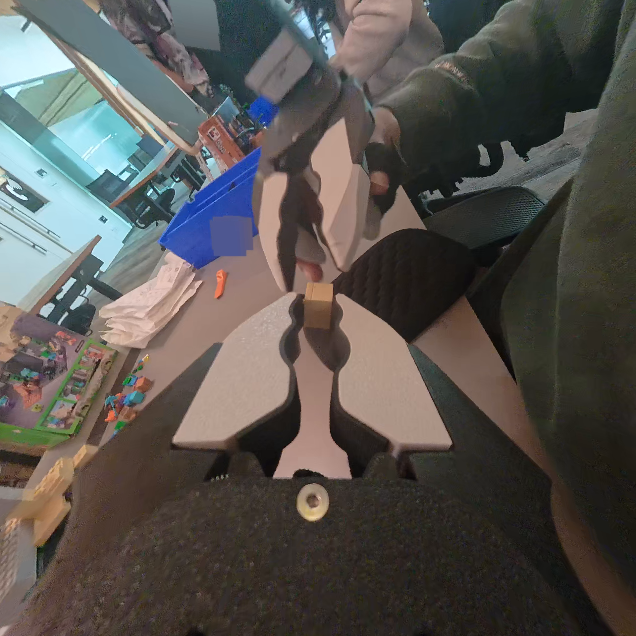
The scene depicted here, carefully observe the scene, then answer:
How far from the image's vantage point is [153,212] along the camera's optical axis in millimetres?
3060

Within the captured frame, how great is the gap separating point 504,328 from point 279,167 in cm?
20.7

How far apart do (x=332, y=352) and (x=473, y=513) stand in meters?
0.222

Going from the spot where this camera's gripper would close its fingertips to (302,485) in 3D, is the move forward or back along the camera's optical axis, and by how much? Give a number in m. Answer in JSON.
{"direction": "back", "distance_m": 0.092}

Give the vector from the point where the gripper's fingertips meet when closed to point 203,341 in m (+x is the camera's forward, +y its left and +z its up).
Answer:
(0.297, 0.188, -0.047)

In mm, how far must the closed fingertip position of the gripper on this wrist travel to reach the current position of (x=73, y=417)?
588

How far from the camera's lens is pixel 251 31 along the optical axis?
15.4 centimetres

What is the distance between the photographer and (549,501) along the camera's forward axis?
14.7 cm

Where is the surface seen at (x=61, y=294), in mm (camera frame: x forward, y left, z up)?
(1920, 1846, 168)

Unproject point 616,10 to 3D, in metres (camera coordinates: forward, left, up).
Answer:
(0.184, -0.206, 0.212)

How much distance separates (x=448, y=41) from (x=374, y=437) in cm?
96.1

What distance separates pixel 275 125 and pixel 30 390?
1.936ft

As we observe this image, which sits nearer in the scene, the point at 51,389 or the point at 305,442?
the point at 305,442

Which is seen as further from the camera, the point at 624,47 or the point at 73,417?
the point at 73,417

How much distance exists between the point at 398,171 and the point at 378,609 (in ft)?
0.779

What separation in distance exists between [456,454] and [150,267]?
4.142m

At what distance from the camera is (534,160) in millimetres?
1193

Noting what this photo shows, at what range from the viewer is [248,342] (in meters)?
0.094

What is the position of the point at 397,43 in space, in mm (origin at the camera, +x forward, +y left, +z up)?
(609, -183, 627)

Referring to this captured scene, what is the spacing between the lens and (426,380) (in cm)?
8.1

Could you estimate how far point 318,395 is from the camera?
27.0 centimetres

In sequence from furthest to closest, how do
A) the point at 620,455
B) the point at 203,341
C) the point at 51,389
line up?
1. the point at 51,389
2. the point at 203,341
3. the point at 620,455

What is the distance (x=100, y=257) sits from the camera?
192.89 inches

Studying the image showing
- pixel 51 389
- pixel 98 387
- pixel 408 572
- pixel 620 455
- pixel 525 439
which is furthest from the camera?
pixel 98 387

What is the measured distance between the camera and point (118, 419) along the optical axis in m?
0.438

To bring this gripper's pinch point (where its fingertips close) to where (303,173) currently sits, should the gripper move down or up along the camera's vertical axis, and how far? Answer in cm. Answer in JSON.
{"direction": "up", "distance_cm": 9.9}
